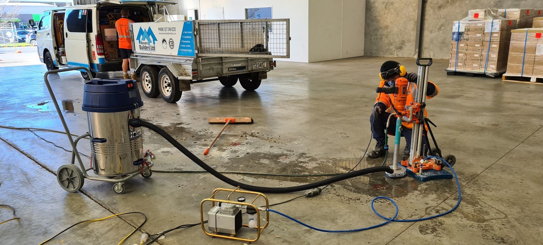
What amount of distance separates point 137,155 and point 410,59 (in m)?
13.2

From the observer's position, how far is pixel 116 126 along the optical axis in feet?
10.4

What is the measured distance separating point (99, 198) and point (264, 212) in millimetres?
1501

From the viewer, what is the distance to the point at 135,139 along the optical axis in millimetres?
3307

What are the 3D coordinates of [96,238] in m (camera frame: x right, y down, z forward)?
(-1.25, 0.83, 2.63)

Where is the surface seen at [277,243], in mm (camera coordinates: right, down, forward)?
(42, 825, 2521)

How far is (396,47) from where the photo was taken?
1520 cm

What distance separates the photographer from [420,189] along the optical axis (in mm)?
3277

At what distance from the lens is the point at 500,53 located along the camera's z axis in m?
9.23

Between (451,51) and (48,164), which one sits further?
(451,51)

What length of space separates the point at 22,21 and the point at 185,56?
110 ft

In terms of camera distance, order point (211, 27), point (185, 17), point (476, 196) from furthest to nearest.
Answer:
point (185, 17) > point (211, 27) > point (476, 196)

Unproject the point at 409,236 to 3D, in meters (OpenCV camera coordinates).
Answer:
(0.95, 0.79, 2.54)

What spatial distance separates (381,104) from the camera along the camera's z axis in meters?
3.95

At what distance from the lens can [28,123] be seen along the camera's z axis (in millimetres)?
5934

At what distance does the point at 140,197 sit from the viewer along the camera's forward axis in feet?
10.7

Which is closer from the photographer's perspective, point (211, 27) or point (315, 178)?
point (315, 178)

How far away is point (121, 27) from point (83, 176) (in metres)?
6.00

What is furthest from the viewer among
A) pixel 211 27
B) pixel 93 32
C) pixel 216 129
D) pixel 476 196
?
pixel 93 32

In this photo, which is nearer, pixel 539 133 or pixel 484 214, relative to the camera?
pixel 484 214

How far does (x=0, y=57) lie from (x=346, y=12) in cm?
1728

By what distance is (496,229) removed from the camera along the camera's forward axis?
2.60 meters

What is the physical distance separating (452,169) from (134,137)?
295 cm
